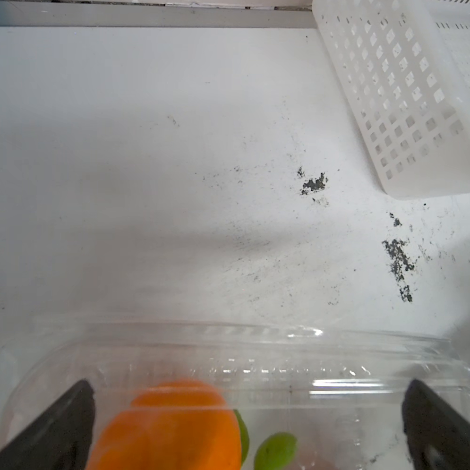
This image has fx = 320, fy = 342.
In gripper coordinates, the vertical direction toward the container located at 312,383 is down.
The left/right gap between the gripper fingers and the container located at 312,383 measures 4.2 centimetres right.
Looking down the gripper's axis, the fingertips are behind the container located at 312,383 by 7.2 centimetres.
